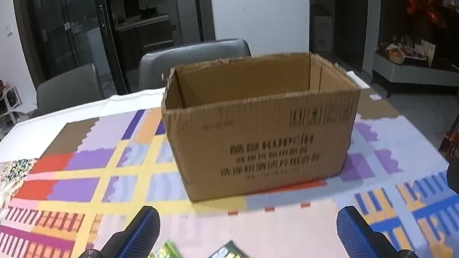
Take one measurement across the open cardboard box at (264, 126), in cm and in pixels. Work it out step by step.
True span ≈ 20.8 cm
Edges: (254, 56), (274, 189)
Apparent span = √((274 - 254)² + (189 - 56)²) = 134 px
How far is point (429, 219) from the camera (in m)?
0.250
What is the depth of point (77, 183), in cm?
35.9
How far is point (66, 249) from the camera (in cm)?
24.4
